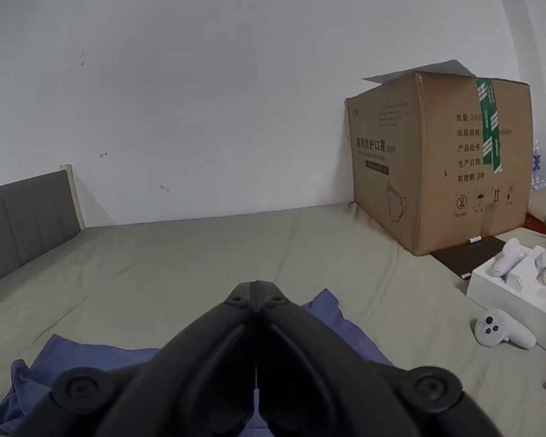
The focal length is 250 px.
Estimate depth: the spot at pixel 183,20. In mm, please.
899 millimeters
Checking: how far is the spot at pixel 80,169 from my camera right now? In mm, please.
1121 millimeters
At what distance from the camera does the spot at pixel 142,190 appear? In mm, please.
1172 millimeters
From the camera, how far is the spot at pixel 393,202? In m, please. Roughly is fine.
0.77 meters
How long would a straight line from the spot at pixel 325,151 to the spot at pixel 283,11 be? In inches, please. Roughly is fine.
28 inches
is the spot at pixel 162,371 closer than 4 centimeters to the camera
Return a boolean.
False
